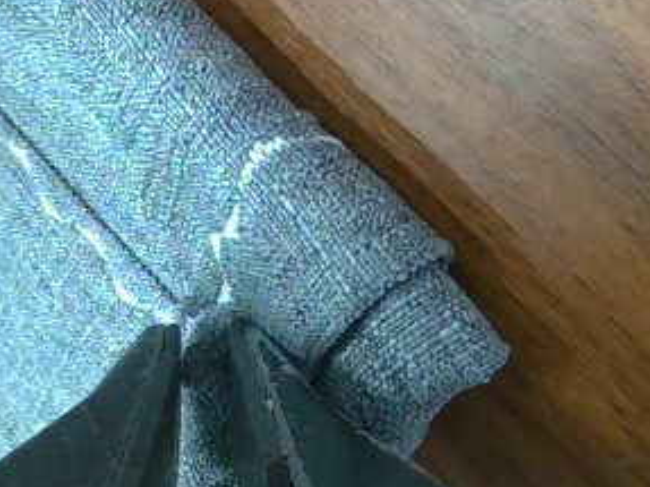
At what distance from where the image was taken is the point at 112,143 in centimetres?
15.1

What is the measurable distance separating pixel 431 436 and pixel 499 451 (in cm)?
1.1

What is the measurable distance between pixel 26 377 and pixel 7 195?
0.049 metres

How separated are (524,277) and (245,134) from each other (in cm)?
4.3

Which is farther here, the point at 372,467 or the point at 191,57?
the point at 191,57

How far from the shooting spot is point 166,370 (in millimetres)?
120

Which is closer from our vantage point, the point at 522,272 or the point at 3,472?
the point at 3,472

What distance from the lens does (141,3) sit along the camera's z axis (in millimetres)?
135

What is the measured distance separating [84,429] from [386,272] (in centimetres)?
4.4

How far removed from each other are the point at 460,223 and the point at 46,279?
0.329 ft

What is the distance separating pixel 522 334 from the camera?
0.124 m

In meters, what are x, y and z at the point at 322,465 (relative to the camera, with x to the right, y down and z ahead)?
(0.000, 0.022, 0.088)

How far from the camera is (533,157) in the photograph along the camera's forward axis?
0.374 ft

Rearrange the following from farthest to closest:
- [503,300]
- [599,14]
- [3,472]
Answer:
[503,300]
[599,14]
[3,472]

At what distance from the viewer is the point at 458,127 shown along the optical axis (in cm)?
11.9

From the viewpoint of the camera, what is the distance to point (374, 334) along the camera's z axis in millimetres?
119

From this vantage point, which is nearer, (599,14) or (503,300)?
(599,14)

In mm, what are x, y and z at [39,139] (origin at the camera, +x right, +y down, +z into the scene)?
(-55, -20, 168)

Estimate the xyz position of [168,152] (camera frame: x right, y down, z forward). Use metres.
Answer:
(-0.025, -0.014, 0.139)

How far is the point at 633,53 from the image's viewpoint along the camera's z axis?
10.2 centimetres

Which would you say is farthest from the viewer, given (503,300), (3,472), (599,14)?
(503,300)

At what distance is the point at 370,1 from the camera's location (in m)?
0.120
